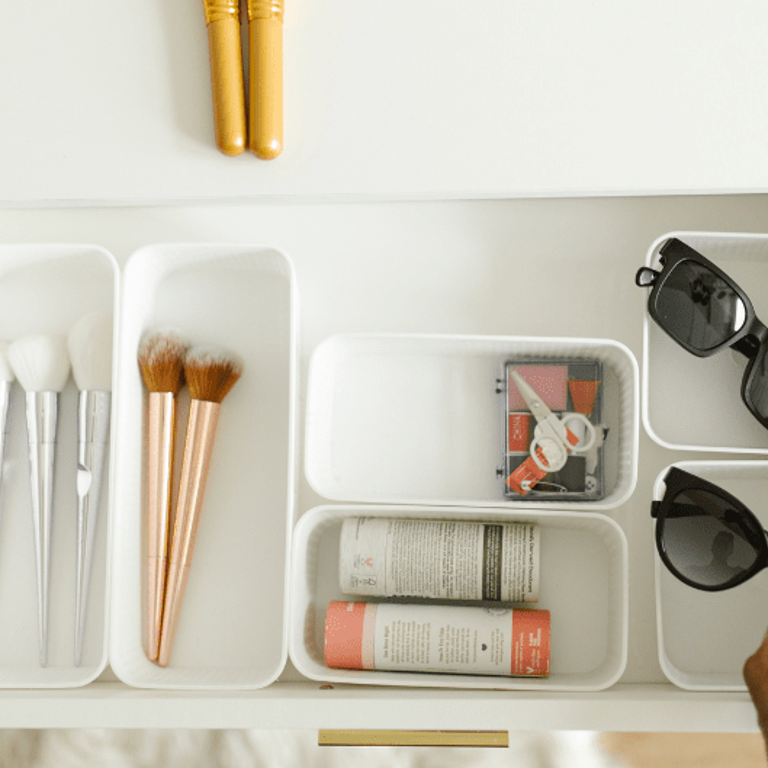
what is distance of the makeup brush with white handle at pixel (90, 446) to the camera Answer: The depth is 59.9 centimeters.
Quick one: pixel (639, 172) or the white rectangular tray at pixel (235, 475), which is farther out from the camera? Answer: The white rectangular tray at pixel (235, 475) is farther.
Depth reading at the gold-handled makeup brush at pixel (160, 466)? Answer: I'd say 59.1 centimeters.
